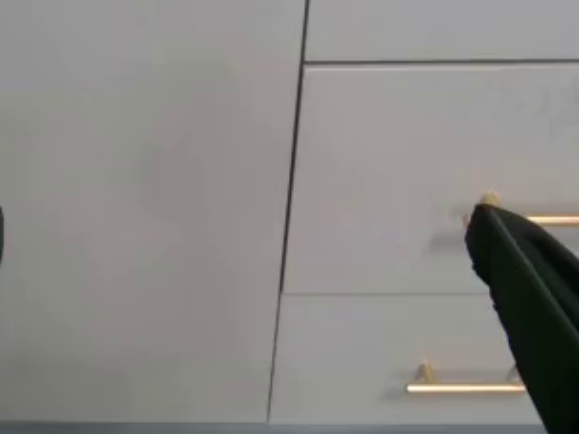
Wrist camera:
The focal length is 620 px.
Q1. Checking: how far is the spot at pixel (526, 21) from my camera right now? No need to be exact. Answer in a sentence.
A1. From where the picture was taken, the spot at pixel (526, 21) is about 49 centimetres away.

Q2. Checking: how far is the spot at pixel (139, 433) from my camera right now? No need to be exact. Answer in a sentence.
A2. From where the picture was taken, the spot at pixel (139, 433) is about 78 centimetres away.

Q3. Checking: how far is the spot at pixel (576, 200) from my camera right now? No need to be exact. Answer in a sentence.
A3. From where the picture was taken, the spot at pixel (576, 200) is about 61 centimetres away.

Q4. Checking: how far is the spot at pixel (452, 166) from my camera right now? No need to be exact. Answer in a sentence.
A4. From where the picture was taken, the spot at pixel (452, 166) is about 58 centimetres away.

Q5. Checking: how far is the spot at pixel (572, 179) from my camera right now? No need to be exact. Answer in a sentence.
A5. From where the picture was taken, the spot at pixel (572, 179) is about 59 centimetres away.

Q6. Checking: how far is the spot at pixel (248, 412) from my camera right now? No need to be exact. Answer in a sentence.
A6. From where the picture was taken, the spot at pixel (248, 412) is about 82 centimetres away.

